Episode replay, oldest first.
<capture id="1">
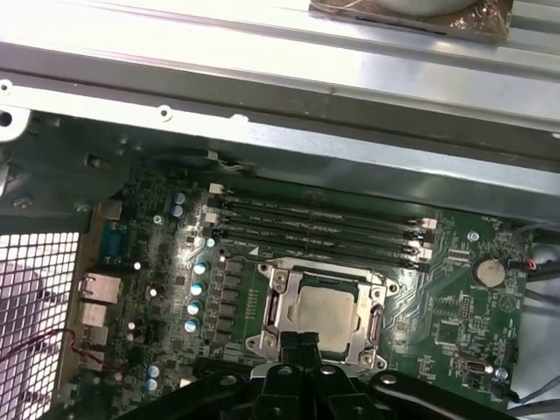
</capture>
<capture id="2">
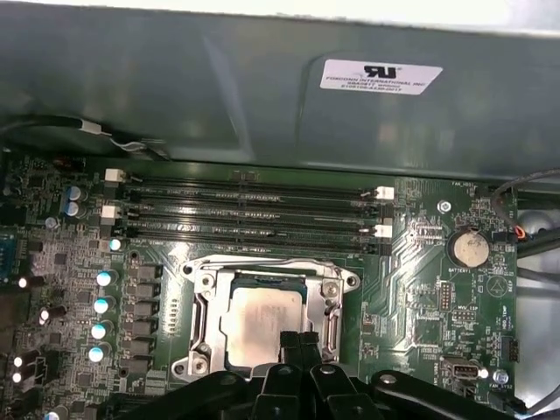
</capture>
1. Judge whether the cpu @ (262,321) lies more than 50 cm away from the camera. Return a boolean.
False
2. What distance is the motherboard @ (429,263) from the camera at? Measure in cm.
20.0
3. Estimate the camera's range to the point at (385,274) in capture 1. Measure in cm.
25.0
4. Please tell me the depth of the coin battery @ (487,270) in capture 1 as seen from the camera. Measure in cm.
24.4
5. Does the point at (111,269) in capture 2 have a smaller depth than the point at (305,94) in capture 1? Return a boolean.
False
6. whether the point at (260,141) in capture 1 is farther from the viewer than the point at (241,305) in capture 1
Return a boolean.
False
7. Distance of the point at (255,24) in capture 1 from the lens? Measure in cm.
28.1
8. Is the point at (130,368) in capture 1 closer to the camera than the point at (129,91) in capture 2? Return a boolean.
False
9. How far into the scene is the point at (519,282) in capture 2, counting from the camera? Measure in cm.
21.4
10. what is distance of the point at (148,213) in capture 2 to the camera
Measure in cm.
20.0
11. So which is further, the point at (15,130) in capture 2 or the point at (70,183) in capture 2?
point at (70,183) in capture 2
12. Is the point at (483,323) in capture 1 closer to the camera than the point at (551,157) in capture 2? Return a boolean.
False
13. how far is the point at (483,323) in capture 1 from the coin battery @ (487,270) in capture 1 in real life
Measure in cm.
3.9
